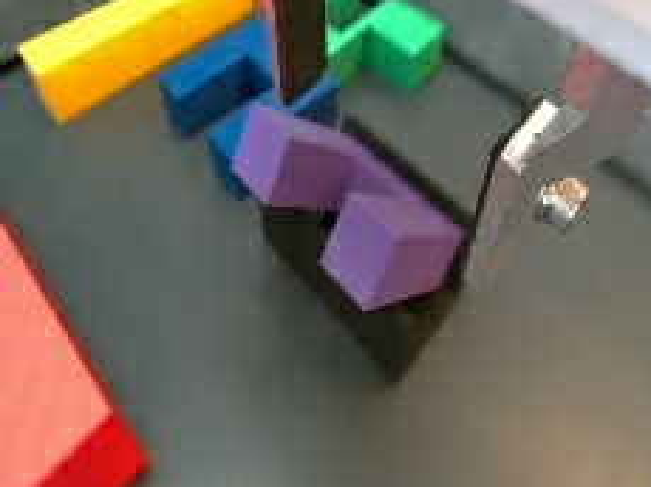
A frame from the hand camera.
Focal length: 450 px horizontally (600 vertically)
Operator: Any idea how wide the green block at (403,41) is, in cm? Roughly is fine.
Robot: 7 centimetres
